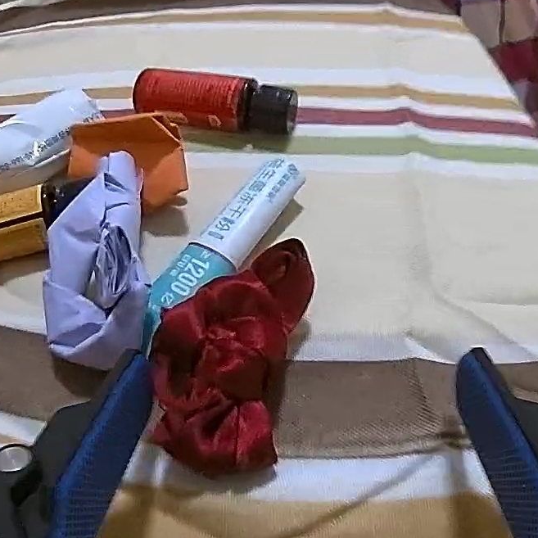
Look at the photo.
Laying a cloth over one half of the frame, right or left, which half leaves the lilac cloth at column 97, row 282 covered?
[A] left
[B] right
Answer: A
If this photo were mirrored side-to-side, on which side of centre would the white packet at column 24, row 149 be: right or left?
[A] right
[B] left
Answer: A
